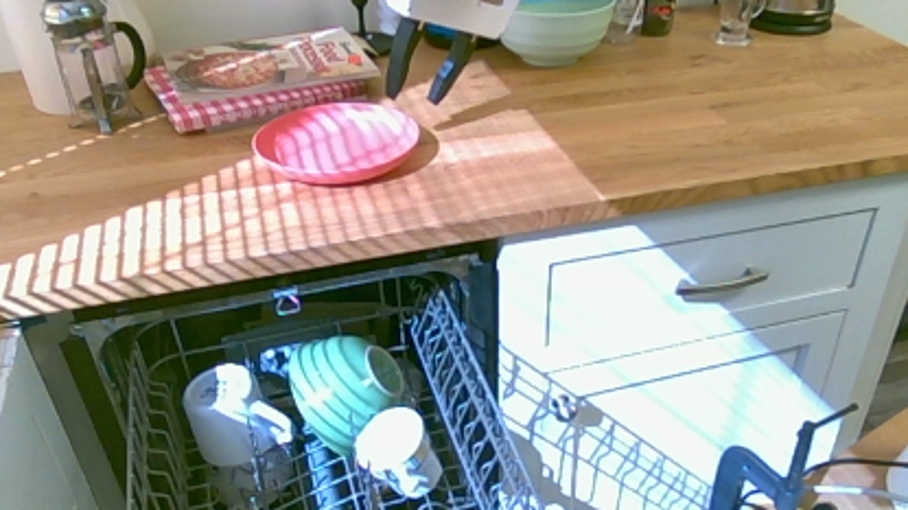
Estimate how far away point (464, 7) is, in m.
0.99
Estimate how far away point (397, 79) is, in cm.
100.1
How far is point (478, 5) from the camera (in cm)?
100.8
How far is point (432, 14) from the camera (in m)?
0.96
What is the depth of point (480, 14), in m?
1.02
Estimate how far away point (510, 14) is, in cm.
106.2
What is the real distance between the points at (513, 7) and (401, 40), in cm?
16.5
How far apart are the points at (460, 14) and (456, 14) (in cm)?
0.8
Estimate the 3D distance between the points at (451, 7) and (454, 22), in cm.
2.2
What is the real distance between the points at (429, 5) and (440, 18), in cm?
3.0
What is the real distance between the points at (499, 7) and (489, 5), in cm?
2.3
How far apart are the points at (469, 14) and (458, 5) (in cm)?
2.7
